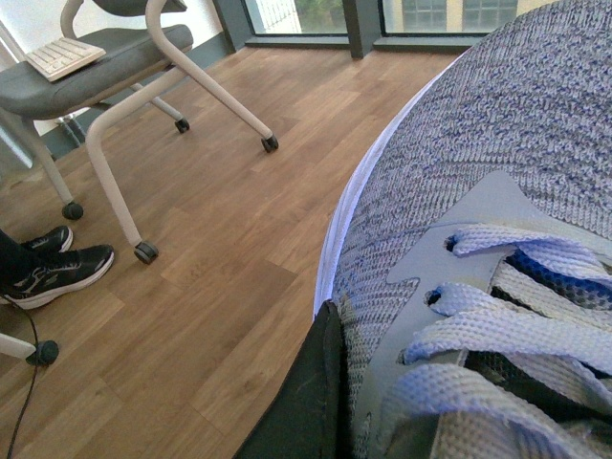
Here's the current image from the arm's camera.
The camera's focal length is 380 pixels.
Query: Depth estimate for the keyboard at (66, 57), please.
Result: About 853 mm
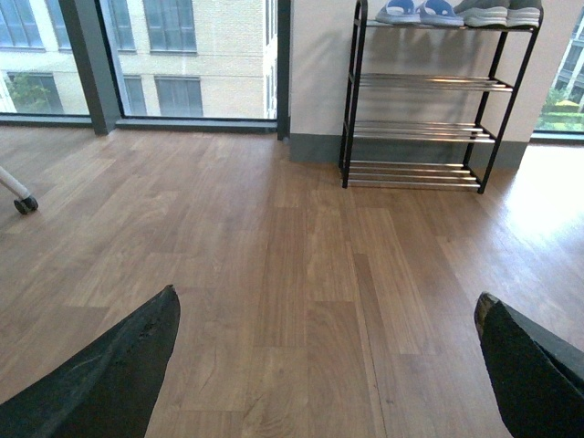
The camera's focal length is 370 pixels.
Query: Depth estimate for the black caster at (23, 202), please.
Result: About 1112 mm
